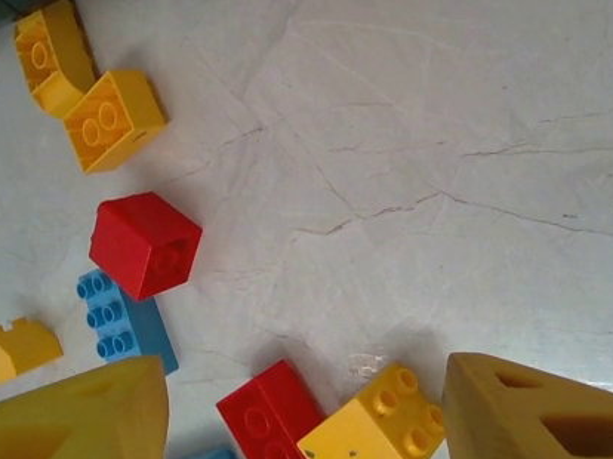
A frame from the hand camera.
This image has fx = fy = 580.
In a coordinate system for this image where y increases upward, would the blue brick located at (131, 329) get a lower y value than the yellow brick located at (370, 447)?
no
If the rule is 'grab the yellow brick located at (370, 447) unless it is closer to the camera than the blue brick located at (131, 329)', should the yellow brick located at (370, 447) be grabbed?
no
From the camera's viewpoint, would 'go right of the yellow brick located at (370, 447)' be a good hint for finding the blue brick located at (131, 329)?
no
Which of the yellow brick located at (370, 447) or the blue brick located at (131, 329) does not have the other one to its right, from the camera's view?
the yellow brick
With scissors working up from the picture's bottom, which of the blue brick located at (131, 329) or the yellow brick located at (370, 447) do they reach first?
the yellow brick
